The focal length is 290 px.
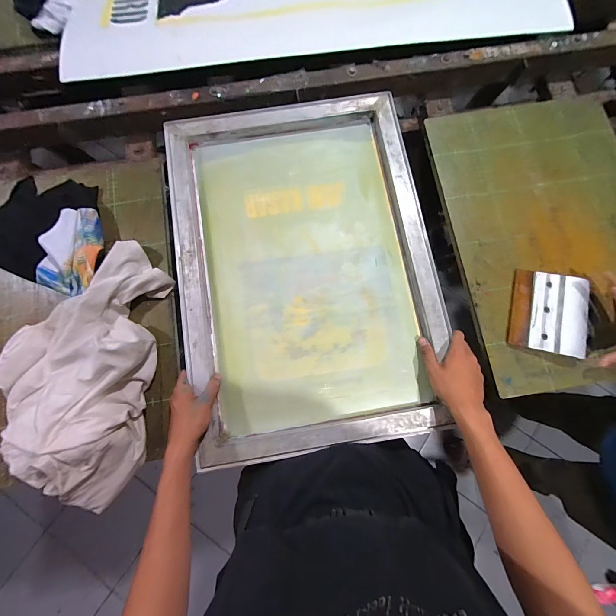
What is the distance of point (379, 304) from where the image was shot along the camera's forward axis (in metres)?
0.561

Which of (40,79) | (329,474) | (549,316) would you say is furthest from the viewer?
(40,79)

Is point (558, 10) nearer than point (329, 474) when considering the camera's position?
No

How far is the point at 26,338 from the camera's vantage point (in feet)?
1.634

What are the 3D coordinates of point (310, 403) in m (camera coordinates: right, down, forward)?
(0.005, 0.173, 0.527)

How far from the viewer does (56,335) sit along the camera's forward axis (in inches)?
18.99

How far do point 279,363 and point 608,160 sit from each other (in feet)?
2.620

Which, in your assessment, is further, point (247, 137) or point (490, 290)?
point (247, 137)

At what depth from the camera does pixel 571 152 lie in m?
0.623

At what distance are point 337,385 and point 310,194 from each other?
1.247ft

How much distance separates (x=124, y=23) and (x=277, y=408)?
86.2cm

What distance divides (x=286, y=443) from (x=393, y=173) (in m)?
0.541

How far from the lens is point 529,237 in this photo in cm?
59.8

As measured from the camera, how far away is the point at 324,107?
0.600 meters

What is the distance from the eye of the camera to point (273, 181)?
609 millimetres

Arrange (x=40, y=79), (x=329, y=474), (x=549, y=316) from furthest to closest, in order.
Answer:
(x=40, y=79) → (x=549, y=316) → (x=329, y=474)

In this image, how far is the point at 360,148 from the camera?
0.616 m

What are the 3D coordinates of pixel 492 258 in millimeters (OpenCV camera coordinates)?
(365, -99, 578)

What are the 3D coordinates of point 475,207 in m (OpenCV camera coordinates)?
(0.353, -0.212, 0.618)

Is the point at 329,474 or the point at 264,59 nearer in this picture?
the point at 329,474

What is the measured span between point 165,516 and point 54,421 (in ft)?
0.738

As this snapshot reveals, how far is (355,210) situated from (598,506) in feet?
3.214

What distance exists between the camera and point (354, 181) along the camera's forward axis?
1.969 feet
